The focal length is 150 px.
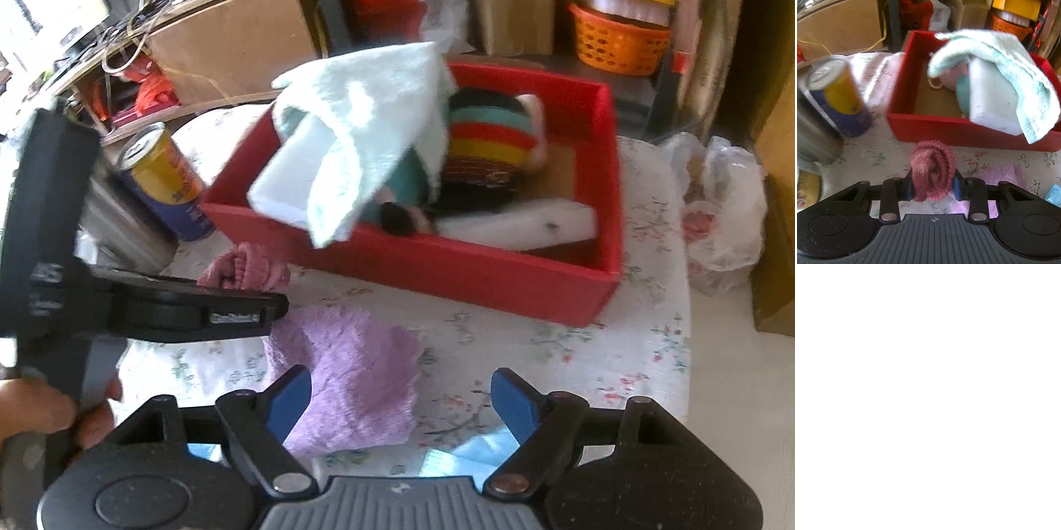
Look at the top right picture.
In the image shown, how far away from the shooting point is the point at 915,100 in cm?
24.0

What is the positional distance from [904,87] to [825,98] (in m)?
0.102

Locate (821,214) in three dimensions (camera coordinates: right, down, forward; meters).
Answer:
(-0.052, 0.038, 0.050)

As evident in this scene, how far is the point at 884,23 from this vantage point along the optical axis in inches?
16.92

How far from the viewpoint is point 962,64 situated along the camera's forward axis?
166mm

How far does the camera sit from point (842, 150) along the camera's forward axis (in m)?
0.200

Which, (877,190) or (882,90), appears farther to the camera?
(882,90)

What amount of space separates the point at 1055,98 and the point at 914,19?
0.603m

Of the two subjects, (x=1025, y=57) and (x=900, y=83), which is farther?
(x=900, y=83)

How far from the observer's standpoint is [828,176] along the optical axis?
18.2 cm

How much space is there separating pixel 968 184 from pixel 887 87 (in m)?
0.219

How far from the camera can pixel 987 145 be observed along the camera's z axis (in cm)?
20.1

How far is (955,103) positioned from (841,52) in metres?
0.570

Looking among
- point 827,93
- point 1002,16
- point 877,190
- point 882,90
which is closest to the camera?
point 877,190

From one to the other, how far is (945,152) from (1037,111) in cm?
9.0

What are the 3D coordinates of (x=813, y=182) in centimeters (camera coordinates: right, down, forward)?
(-14.7, 6.2, 14.3)

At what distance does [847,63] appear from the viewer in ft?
0.433

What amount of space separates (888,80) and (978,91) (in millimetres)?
186

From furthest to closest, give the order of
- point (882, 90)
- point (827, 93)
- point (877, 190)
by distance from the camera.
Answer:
point (882, 90) → point (827, 93) → point (877, 190)

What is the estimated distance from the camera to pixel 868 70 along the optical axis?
267mm

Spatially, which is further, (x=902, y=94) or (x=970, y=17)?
(x=970, y=17)

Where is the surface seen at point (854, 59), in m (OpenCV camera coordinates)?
(-0.164, -0.161, 0.280)

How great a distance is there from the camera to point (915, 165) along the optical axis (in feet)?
0.408
